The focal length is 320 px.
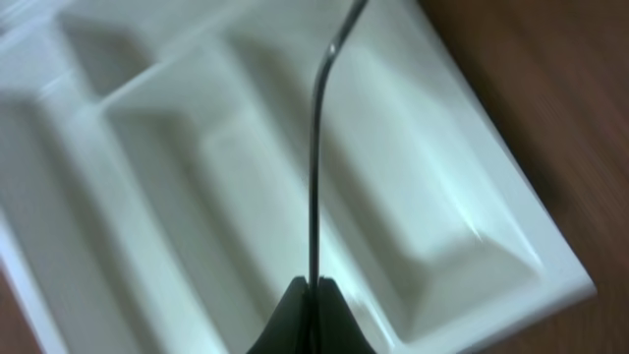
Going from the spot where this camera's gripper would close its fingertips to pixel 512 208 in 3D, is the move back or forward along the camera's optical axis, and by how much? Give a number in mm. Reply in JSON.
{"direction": "forward", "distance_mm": 98}

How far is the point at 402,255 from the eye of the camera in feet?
0.81

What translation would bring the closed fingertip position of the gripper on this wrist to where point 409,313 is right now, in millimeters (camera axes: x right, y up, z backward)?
(68, -60, -125)

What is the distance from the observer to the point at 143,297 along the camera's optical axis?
268mm

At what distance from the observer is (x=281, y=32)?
0.828ft

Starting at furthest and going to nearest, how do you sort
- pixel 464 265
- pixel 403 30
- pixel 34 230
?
pixel 34 230
pixel 464 265
pixel 403 30

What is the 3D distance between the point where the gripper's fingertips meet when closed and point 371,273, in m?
0.15

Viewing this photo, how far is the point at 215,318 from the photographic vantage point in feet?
0.75

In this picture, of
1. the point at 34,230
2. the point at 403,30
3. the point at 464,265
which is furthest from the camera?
the point at 34,230

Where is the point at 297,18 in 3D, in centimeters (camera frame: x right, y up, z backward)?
(-1.1, 12.3, -24.8)

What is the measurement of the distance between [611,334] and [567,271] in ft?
0.31

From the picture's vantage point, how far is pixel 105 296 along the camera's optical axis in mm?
266

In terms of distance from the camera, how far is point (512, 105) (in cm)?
24.4

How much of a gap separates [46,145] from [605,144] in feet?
1.52

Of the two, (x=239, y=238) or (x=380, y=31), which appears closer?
(x=380, y=31)

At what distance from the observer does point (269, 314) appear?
25.5 centimetres

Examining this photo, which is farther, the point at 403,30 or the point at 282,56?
the point at 282,56

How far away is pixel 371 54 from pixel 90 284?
11.28 inches

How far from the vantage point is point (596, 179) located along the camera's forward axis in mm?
235

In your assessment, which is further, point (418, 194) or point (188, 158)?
point (188, 158)

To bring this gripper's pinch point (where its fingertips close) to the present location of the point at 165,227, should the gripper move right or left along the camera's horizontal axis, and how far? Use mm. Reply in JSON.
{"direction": "left", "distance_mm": 110}

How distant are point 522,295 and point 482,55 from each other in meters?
0.18

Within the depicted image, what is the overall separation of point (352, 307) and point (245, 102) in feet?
0.60

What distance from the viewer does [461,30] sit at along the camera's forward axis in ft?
0.83

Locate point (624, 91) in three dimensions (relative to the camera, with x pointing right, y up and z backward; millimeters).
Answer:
(234, 63, -237)

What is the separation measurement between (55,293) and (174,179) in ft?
0.40

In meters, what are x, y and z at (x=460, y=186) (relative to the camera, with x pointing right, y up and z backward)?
(0.106, -0.007, -0.226)
